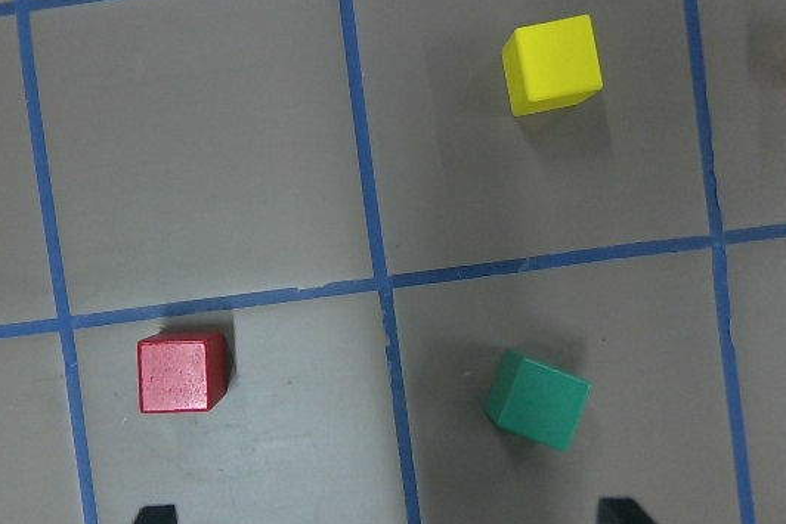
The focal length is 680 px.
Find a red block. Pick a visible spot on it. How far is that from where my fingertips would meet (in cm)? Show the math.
Where the fingertips would meet: at (382, 516), depth: about 16.0 cm
Red block: at (182, 365), depth: about 45.5 cm
Ahead = object depth - fingertip depth = 45.5 - 16.0 = 29.5 cm
Right of the fingertips: about -11.0 cm
Down from the fingertips: about 0.5 cm
Straight-line distance = sqrt(ahead^2 + right^2 + down^2) = sqrt(29.5^2 + (-11.0)^2 + 0.5^2) = 31.5 cm
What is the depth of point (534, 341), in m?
0.496
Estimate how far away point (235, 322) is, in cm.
50.4
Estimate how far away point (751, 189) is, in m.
0.488
